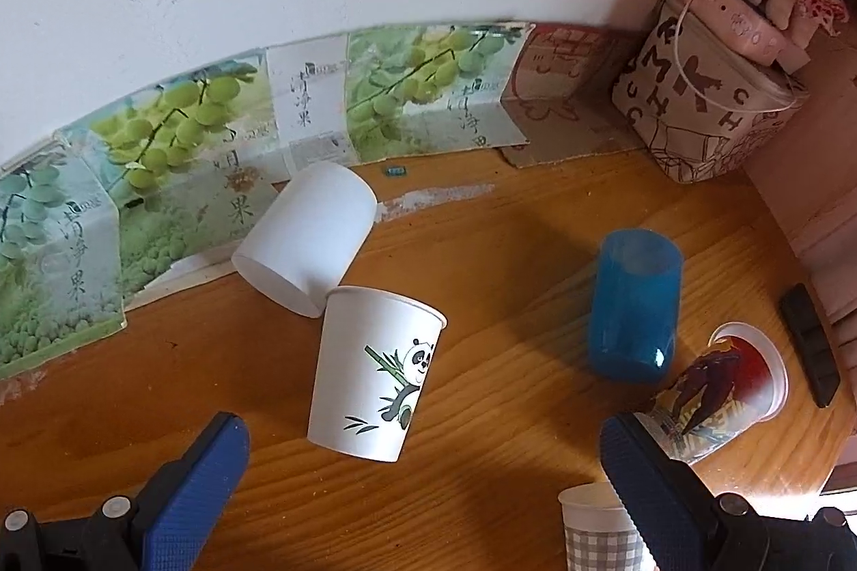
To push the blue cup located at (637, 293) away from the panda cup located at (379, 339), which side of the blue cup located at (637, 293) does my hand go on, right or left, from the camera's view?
Left.
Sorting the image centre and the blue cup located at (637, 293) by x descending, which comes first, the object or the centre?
The object.
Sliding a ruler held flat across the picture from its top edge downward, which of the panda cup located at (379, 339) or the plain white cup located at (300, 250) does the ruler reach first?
The plain white cup.
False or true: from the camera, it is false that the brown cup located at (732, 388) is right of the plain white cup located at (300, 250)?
False.
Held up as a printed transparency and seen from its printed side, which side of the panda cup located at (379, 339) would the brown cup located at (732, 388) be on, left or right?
Right.
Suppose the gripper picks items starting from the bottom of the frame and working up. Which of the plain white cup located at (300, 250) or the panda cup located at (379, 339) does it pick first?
The panda cup.
